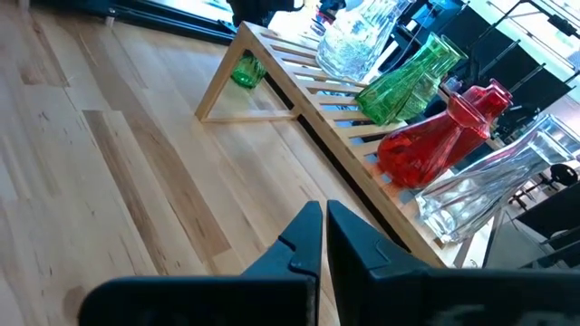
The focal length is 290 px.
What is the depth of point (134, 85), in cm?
43.2
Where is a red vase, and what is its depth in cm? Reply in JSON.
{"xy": [415, 148], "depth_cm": 30.0}
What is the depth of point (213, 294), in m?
0.04
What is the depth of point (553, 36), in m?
3.16
